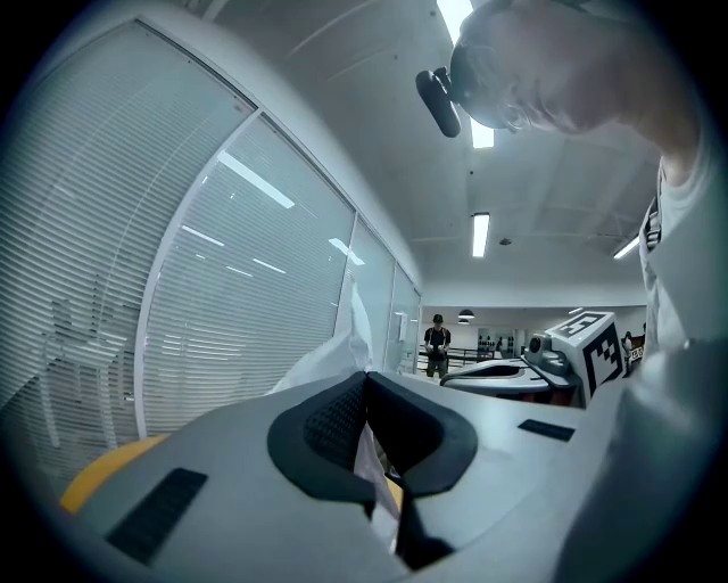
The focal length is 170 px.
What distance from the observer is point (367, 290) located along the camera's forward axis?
1.722 metres

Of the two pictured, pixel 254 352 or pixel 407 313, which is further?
pixel 407 313

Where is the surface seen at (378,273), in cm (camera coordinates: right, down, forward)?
(17.5, -18.9, 192.4)

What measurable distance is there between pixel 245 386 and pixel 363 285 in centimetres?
124.6

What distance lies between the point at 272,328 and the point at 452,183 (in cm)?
297.2

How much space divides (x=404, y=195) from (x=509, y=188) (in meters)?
1.736

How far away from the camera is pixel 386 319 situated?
210.2cm

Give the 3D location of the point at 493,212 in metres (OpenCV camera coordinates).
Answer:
(2.370, -1.424, 2.523)

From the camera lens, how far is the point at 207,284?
0.583m

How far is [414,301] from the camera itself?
329.8cm

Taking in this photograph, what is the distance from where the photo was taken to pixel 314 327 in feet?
3.639

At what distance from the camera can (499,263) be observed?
3291mm

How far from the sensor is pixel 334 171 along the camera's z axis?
4.076 ft

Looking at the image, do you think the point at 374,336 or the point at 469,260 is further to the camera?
the point at 469,260

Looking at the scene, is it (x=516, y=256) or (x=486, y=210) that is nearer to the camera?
(x=486, y=210)

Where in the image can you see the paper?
[338,355]

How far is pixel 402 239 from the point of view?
2652 millimetres

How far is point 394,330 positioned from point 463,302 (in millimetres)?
2222
